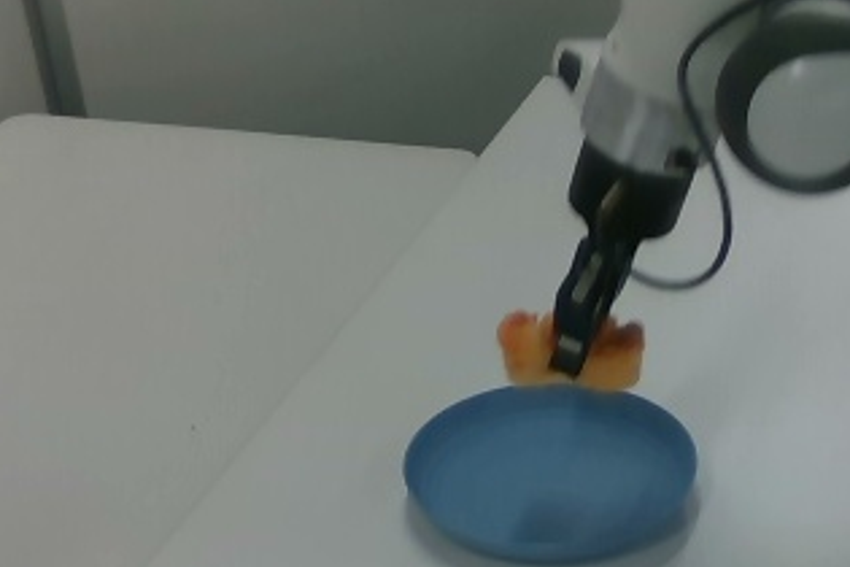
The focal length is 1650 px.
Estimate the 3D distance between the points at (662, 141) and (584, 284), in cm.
10.8
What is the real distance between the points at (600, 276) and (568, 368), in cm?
9.1
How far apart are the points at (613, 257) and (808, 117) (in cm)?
21.5
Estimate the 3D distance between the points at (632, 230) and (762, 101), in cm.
18.4
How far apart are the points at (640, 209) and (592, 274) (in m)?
0.053
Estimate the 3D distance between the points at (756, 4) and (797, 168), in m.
0.123
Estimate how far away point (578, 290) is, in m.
1.060
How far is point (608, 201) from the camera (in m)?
1.041
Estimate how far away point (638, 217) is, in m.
1.043
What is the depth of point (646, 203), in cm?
103.6
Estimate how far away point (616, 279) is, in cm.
109.0
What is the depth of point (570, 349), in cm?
113.4
